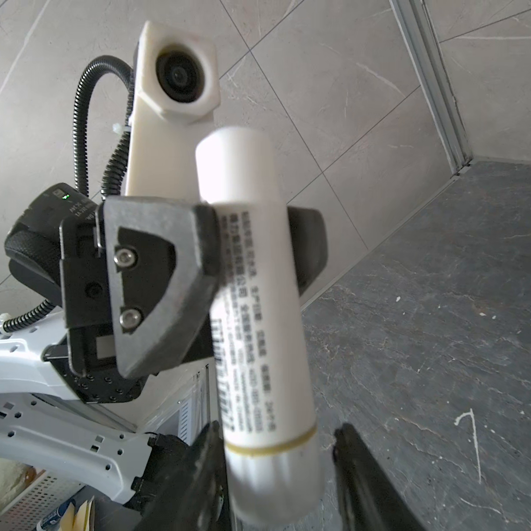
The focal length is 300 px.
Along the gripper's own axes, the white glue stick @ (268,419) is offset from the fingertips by 0.1 inches to the left, 1.0 inches up and 0.6 inches back.
